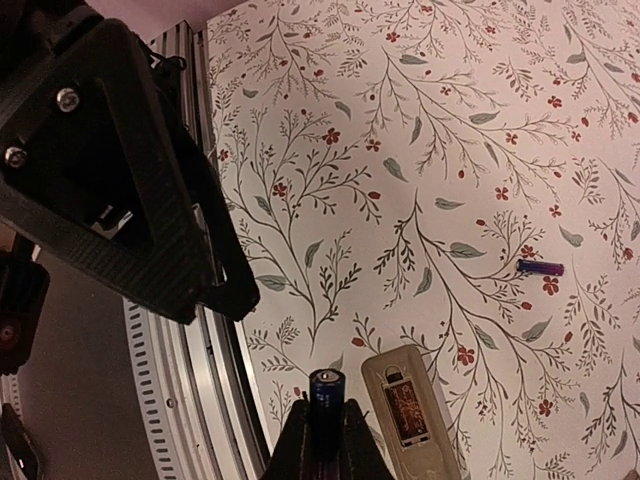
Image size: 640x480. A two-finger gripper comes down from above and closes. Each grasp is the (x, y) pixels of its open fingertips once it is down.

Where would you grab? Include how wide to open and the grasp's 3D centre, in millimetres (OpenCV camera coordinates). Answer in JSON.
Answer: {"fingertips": [[495, 257], [579, 277]], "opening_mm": 83, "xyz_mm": [185, 26, 250]}

